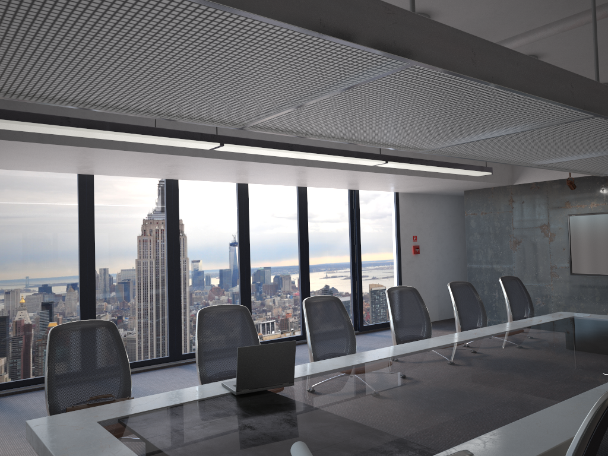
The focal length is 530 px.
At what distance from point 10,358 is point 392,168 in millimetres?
5296

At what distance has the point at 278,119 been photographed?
301cm

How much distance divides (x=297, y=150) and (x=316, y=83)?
257 cm

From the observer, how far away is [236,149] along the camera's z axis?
15.1ft

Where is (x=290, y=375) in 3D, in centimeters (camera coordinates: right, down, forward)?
(-8, 88, 313)

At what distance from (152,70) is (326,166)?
4.49m

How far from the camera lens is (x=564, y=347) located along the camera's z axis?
4.05 metres

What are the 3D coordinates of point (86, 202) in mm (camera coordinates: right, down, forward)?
(-2738, -318, 6625)

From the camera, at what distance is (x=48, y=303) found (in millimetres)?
6322

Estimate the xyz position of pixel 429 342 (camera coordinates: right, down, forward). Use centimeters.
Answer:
(105, 96, 439)

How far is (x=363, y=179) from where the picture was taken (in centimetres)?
777

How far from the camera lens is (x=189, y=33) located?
177cm

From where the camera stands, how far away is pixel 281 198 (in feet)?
27.9

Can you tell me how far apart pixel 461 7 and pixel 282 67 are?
246cm

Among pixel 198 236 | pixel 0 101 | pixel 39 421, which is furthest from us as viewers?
pixel 198 236

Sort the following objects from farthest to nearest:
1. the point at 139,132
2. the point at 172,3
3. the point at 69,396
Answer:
the point at 139,132
the point at 69,396
the point at 172,3

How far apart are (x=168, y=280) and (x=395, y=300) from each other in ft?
11.6

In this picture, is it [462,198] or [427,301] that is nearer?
[427,301]

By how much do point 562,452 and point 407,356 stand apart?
1.77 meters

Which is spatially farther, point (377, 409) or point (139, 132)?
point (139, 132)

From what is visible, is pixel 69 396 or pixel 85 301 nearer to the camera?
pixel 69 396

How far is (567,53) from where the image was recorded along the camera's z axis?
5021 mm

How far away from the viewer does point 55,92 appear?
7.80ft
